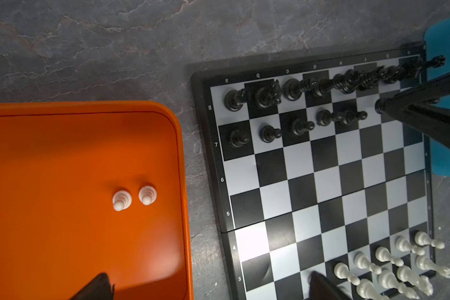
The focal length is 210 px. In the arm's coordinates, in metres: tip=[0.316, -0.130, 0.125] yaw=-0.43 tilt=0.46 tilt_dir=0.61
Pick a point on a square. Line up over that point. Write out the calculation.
Square: pixel (271, 160)
Where the gripper would land: (188, 230)
Error right in the image ≈ 0.088 m
Error up in the image ≈ 0.044 m
Image right, in the arm's axes = (cos(yaw), sin(yaw)) = (cos(-0.43), sin(-0.43)) = (0.909, -0.417)
Image up, in the arm's axes = (-sin(yaw), cos(yaw)) = (0.417, 0.909)
Move = error right × image right + error up × image up = 0.088 × (0.909, -0.417) + 0.044 × (0.417, 0.909) = (0.098, 0.003) m
New position = tip + move = (0.316, -0.130) + (0.098, 0.003) = (0.414, -0.127) m
Length of the move = √(0.098² + 0.003²) = 0.098 m
Lined up already (within 0.02 m)? 0.098 ≥ 0.02, so no
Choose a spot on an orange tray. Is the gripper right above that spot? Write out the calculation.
Orange tray: pixel (17, 171)
Where the gripper would land: (188, 230)
Error right in the image ≈ -0.131 m
Error up in the image ≈ 0.038 m
Image right, in the arm's axes = (cos(yaw), sin(yaw)) = (cos(-0.43), sin(-0.43)) = (0.909, -0.417)
Image up, in the arm's axes = (-sin(yaw), cos(yaw)) = (0.417, 0.909)
Move = error right × image right + error up × image up = -0.131 × (0.909, -0.417) + 0.038 × (0.417, 0.909) = (-0.103, 0.089) m
New position = tip + move = (0.316, -0.130) + (-0.103, 0.089) = (0.213, -0.041) m
Length of the move = √((-0.103)² + 0.089²) = 0.136 m
Lined up (within 0.02 m)? 0.136 ≥ 0.02, so no
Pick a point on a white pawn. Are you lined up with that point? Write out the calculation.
White pawn: pixel (425, 264)
Where the gripper would land: (188, 230)
Error right in the image ≈ 0.298 m
Error up in the image ≈ -0.080 m
Image right, in the arm's axes = (cos(yaw), sin(yaw)) = (cos(-0.43), sin(-0.43)) = (0.909, -0.417)
Image up, in the arm's axes = (-sin(yaw), cos(yaw)) = (0.417, 0.909)
Move = error right × image right + error up × image up = 0.298 × (0.909, -0.417) + (-0.080) × (0.417, 0.909) = (0.238, -0.197) m
New position = tip + move = (0.316, -0.130) + (0.238, -0.197) = (0.554, -0.327) m
Length of the move = √(0.238² + (-0.197)²) = 0.309 m
Lined up (within 0.02 m)? 0.309 ≥ 0.02, so no
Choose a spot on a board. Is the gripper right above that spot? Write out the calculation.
Board: pixel (319, 196)
Where the gripper would land: (188, 230)
Error right in the image ≈ 0.146 m
Error up in the image ≈ 0.005 m
Image right, in the arm's axes = (cos(yaw), sin(yaw)) = (cos(-0.43), sin(-0.43)) = (0.909, -0.417)
Image up, in the arm's axes = (-sin(yaw), cos(yaw)) = (0.417, 0.909)
Move = error right × image right + error up × image up = 0.146 × (0.909, -0.417) + 0.005 × (0.417, 0.909) = (0.135, -0.056) m
New position = tip + move = (0.316, -0.130) + (0.135, -0.056) = (0.451, -0.186) m
Length of the move = √(0.135² + (-0.056)²) = 0.146 m
Lined up (within 0.02 m)? 0.146 ≥ 0.02, so no
